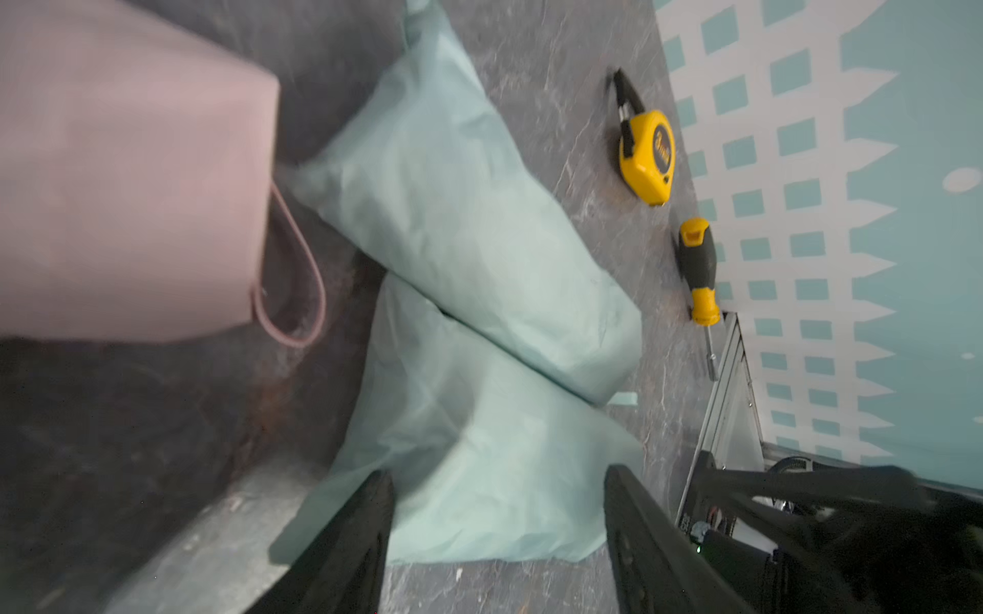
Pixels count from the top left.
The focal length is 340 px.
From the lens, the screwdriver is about 13.2 inches away.
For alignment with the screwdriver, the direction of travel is right.
